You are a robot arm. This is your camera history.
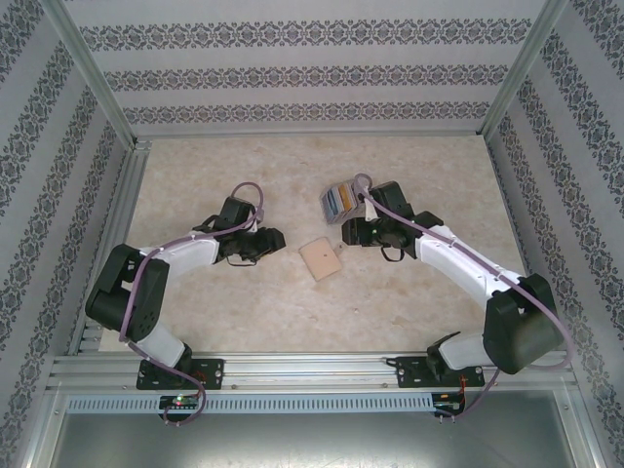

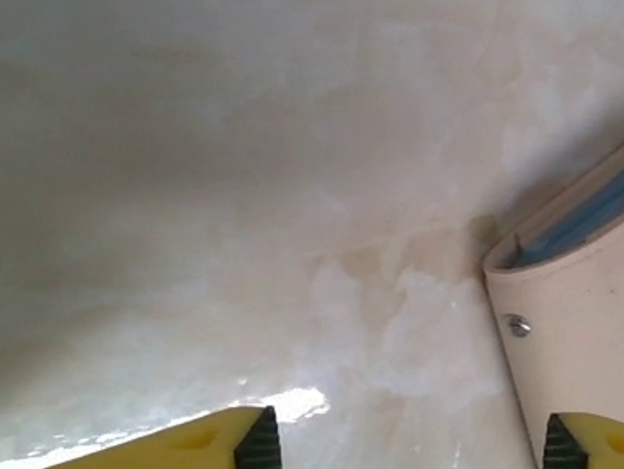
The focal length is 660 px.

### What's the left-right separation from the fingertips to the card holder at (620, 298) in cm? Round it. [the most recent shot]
right 5

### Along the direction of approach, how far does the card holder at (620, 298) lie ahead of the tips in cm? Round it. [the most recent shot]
7

